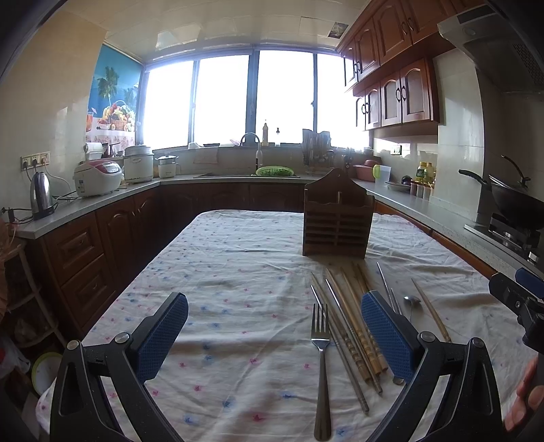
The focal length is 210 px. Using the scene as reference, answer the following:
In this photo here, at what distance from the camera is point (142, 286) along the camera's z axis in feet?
1.08

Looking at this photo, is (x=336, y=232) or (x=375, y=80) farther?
(x=375, y=80)

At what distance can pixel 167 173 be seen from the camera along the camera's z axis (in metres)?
1.72

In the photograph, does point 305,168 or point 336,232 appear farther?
point 305,168

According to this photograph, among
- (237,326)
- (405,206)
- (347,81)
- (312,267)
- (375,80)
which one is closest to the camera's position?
(237,326)

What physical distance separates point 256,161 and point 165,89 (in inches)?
59.75

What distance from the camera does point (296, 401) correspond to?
156mm

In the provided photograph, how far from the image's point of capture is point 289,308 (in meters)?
0.30

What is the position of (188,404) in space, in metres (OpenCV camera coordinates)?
(-0.086, 0.173, 0.146)

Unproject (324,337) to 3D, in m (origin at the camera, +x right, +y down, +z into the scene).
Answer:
(0.063, 0.131, 0.236)

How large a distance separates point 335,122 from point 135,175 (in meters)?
2.01

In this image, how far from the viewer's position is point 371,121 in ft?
5.23

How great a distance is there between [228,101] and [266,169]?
100.9 cm

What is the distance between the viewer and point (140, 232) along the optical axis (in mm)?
1212

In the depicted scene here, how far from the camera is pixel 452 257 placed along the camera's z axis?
42.8 cm

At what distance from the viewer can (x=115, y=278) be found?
0.92 m

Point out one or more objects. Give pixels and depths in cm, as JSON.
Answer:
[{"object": "fork", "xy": [321, 360], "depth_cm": 20.0}]

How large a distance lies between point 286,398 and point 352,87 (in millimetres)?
2302
